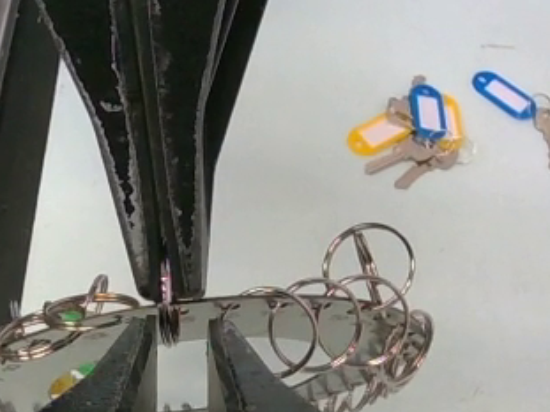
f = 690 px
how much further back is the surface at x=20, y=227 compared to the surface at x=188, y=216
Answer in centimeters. around 27.0 cm
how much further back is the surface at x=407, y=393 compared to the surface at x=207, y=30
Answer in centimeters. around 27.0 cm
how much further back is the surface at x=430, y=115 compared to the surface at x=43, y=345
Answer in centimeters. around 31.1 cm
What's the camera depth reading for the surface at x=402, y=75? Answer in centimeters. around 51.0 cm
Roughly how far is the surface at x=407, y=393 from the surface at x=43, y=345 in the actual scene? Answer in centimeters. around 25.6 cm
